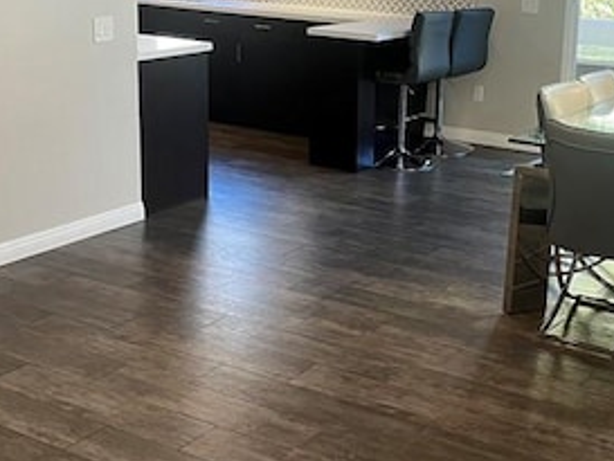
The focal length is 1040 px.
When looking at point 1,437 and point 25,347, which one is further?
point 25,347

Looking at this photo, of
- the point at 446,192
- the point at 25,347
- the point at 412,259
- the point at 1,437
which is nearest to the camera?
the point at 1,437

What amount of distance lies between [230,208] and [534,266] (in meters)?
2.06

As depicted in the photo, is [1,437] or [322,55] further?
[322,55]

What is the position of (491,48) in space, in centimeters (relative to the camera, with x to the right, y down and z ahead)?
(132, -130, 727)

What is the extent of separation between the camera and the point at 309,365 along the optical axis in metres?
3.83

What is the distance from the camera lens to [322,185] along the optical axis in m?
6.34

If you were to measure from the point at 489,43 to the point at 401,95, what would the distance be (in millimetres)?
957

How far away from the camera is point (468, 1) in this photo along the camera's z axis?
7.30m

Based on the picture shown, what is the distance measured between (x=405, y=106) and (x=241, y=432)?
385 centimetres

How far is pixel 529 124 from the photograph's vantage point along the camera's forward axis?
7.26 meters

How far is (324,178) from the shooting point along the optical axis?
651 centimetres

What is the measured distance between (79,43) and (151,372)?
1.94 metres

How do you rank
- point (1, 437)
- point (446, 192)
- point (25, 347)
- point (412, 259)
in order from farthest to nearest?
point (446, 192) → point (412, 259) → point (25, 347) → point (1, 437)

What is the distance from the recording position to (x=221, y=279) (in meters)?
4.70

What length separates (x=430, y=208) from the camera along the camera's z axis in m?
5.89

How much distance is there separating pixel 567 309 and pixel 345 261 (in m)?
1.11

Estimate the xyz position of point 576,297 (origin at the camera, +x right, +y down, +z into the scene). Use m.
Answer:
(1.15, 0.29, 4.37)

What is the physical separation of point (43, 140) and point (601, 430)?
2926 mm

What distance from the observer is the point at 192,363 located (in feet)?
12.6

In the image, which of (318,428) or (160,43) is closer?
(318,428)

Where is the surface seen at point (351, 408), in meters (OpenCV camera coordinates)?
(0.15, 0.59, 3.50)

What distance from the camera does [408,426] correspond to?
339 cm
